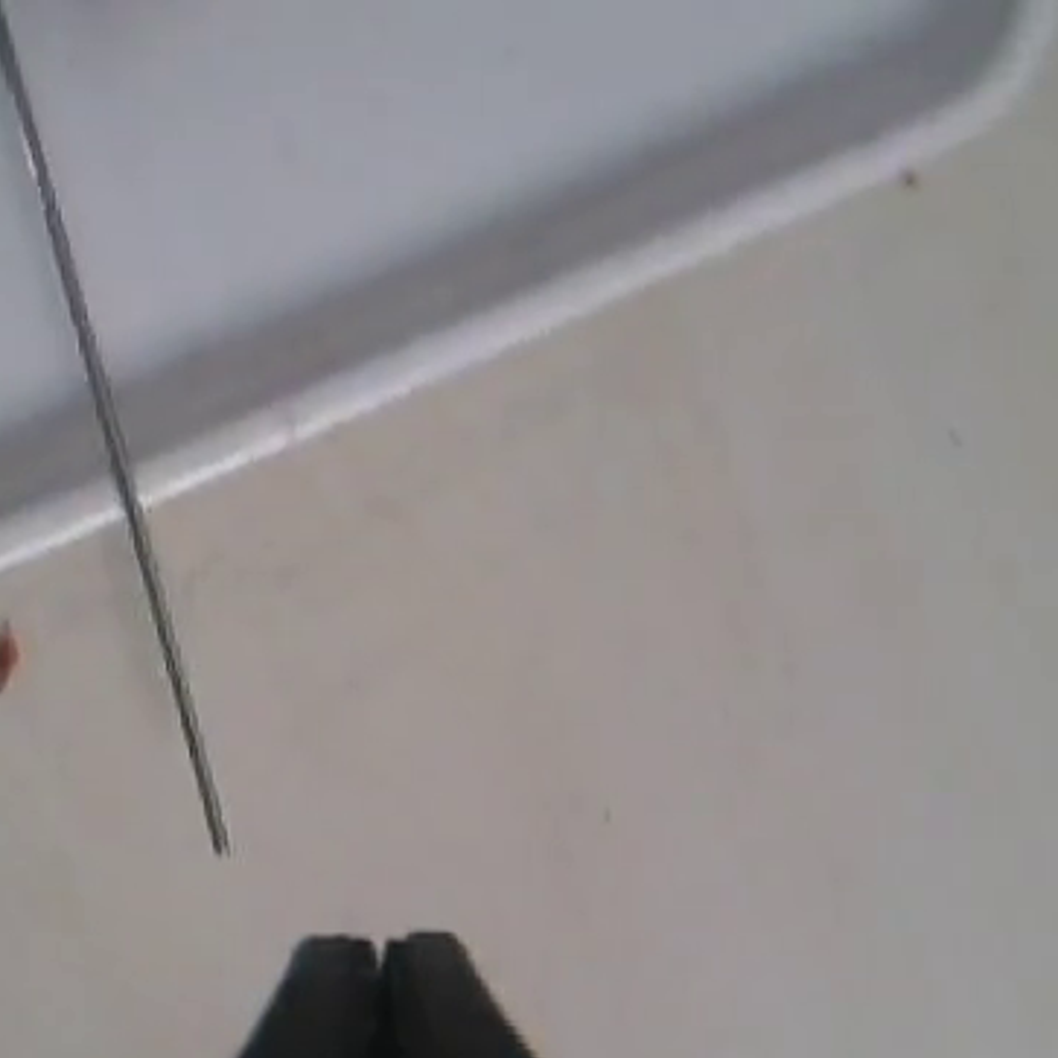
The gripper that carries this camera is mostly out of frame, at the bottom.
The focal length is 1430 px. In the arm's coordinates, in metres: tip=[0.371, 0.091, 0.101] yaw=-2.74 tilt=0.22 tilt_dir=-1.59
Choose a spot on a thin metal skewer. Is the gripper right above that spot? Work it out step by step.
Thin metal skewer: at (18, 88)
Going straight down, the gripper lands at: (291, 731)
Gap right in the picture ≈ -0.043 m
Gap up in the picture ≈ 0.101 m
Picture right, in the arm's axes = (cos(yaw), sin(yaw)) = (cos(-2.74), sin(-2.74)) = (-0.920, -0.391)
Picture up, in the arm's axes = (-sin(yaw), cos(yaw)) = (0.391, -0.920)
Move = gap right × picture right + gap up × picture up = -0.043 × (-0.920, -0.391) + 0.101 × (0.391, -0.920) = (0.079, -0.076) m
Goal = tip + move = (0.371, 0.091) + (0.079, -0.076) = (0.450, 0.015) m
Length of the move = √(0.079² + (-0.076)²) = 0.110 m
Lined up (within 0.02 m)? 0.110 ≥ 0.02, so no
